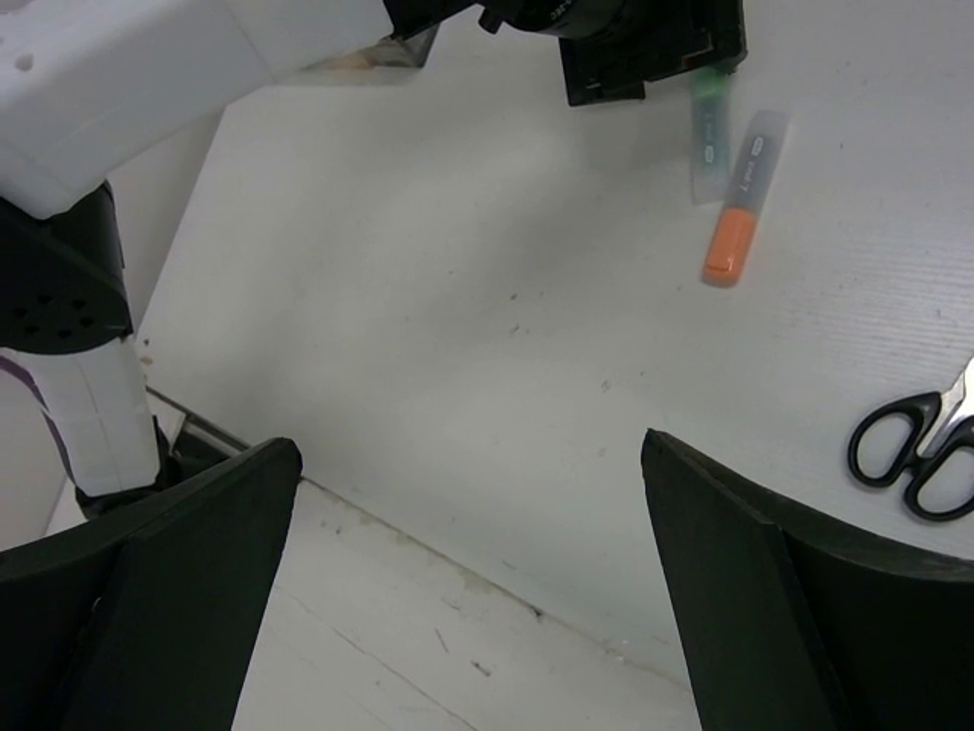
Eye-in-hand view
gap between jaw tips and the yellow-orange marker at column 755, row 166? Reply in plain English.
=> 33.6 centimeters, roughly.
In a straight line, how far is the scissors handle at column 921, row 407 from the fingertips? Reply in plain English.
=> It measures 29.2 centimeters.
